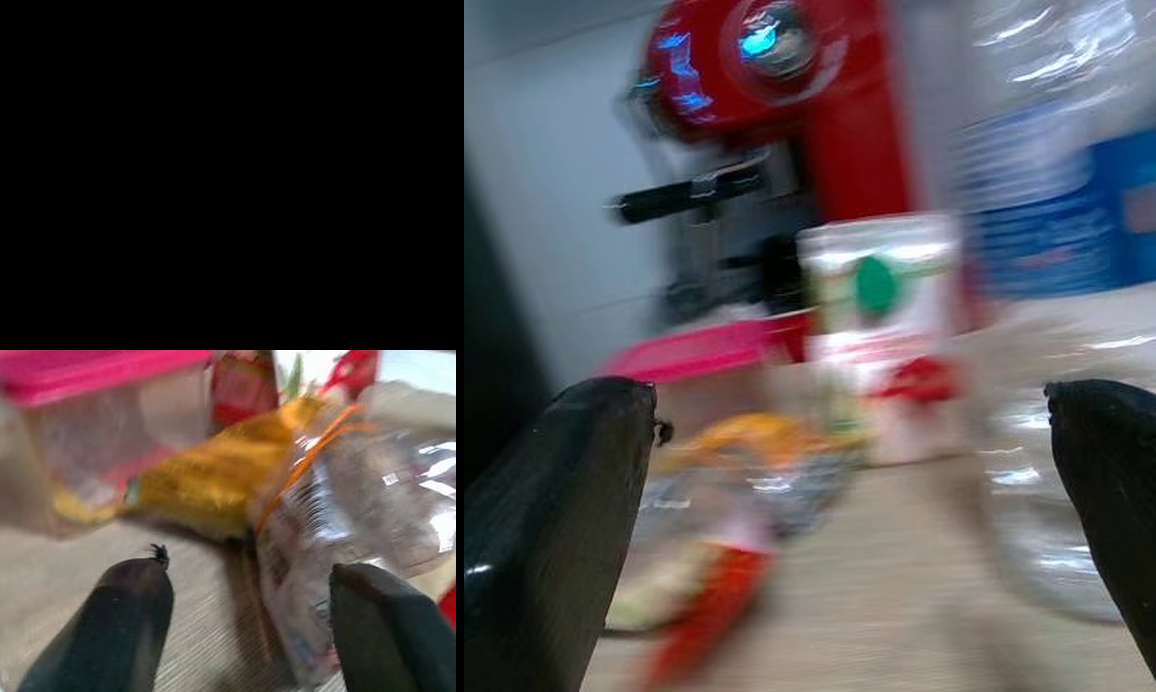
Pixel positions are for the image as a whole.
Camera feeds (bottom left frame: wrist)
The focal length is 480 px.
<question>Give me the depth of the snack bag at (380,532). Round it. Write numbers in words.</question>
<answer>thirteen centimetres</answer>
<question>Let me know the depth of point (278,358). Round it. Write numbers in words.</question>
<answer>twenty-two centimetres</answer>
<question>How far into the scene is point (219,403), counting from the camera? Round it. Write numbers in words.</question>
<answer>twenty-six centimetres</answer>
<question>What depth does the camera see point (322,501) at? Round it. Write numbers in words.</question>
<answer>fourteen centimetres</answer>
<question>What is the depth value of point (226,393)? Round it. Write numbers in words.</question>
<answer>twenty-five centimetres</answer>
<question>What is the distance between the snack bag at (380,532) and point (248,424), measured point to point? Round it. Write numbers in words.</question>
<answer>eight centimetres</answer>
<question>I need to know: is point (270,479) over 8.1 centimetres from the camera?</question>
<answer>yes</answer>
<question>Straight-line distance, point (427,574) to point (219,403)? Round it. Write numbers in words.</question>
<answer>seventeen centimetres</answer>
